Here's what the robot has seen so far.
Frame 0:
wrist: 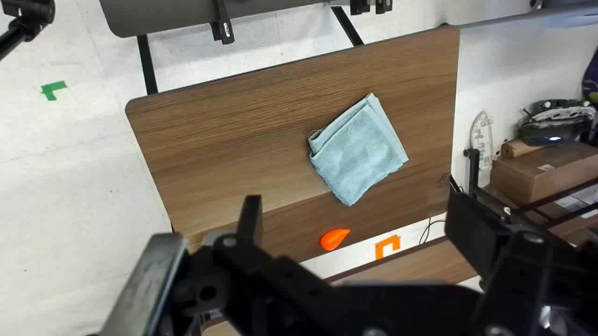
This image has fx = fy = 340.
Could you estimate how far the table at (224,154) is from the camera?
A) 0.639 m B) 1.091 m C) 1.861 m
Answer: A
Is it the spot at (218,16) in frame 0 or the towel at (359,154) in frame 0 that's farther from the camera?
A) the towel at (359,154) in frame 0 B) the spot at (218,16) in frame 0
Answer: A
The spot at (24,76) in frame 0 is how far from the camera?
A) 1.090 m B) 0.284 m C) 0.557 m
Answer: A
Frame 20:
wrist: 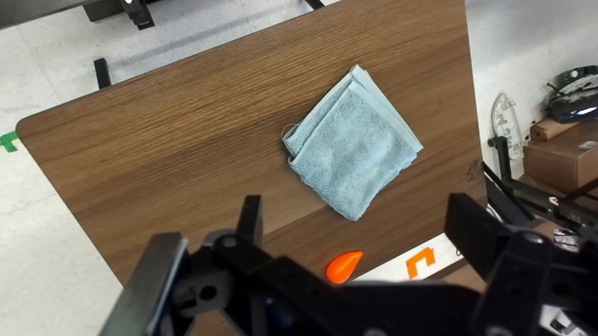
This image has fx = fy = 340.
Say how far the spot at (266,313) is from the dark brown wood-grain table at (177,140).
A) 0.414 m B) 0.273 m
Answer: A
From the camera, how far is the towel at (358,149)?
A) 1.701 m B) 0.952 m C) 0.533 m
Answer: C
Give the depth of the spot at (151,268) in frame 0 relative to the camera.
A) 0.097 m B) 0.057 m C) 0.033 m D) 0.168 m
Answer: A
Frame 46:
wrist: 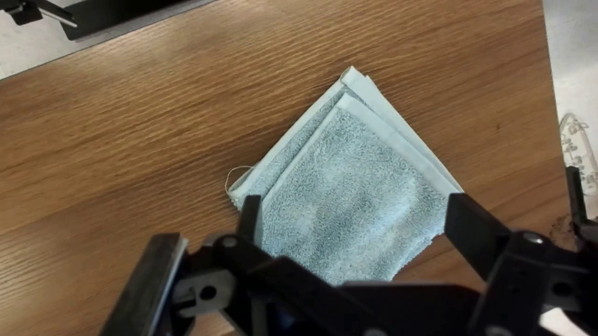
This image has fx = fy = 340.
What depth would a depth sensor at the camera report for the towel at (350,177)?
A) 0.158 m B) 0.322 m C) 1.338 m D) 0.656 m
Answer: B
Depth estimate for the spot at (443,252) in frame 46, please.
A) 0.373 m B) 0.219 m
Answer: A
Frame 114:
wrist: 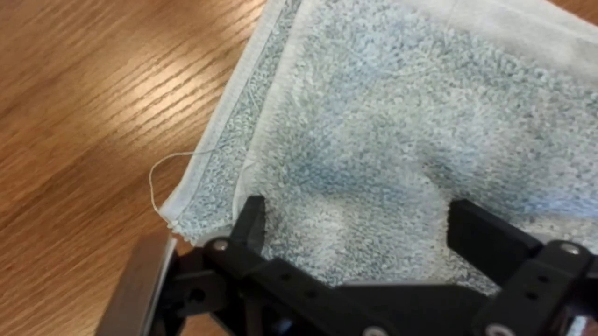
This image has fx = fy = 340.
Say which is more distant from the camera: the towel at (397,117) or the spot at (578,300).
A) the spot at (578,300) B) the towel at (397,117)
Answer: B
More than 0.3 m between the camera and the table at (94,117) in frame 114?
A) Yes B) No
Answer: B
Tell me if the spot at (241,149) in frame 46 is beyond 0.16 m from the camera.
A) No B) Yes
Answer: B
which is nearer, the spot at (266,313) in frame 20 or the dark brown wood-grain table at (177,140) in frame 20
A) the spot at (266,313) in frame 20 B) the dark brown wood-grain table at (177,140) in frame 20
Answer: A
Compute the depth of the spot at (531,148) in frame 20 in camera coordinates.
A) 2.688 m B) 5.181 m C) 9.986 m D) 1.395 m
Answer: D
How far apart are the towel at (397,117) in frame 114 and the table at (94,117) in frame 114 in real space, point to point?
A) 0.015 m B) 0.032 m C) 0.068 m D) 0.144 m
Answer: D
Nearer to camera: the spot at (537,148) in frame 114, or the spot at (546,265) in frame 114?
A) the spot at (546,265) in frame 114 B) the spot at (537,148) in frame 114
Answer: A
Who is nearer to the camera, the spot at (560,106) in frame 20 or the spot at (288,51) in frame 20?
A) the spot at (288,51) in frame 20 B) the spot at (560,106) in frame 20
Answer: A
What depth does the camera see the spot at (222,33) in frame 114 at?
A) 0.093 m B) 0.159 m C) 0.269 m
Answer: B
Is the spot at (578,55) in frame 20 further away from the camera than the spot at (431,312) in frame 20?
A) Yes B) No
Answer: A
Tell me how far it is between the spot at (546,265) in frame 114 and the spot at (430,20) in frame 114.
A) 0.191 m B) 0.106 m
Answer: B
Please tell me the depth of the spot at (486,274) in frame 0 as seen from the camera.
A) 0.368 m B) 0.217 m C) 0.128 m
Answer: C
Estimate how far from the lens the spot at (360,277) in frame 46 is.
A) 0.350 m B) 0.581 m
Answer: A
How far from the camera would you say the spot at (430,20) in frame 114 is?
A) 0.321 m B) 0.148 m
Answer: B
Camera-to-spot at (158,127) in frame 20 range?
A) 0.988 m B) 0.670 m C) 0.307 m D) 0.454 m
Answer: D
